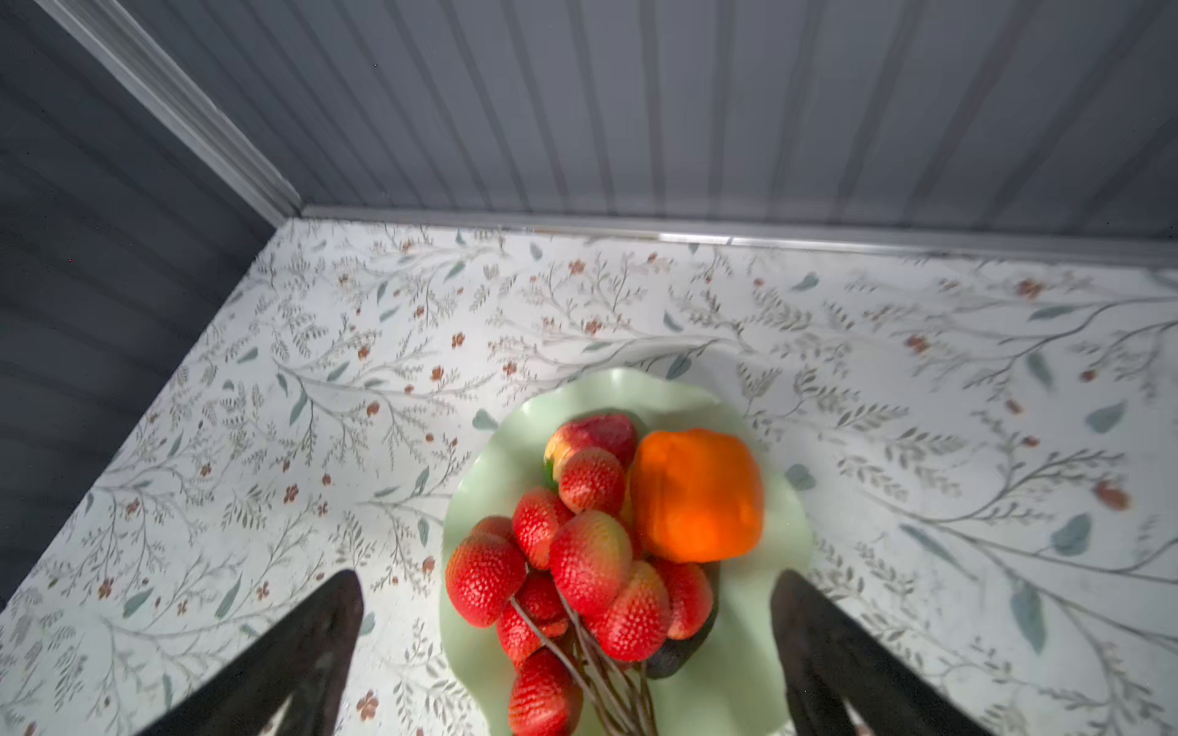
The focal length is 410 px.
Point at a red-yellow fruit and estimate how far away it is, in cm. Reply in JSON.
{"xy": [488, 568], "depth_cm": 20.8}
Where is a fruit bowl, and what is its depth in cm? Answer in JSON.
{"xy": [721, 696], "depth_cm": 22.1}
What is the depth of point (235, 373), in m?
0.51
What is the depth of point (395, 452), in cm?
39.5
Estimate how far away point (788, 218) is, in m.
0.42
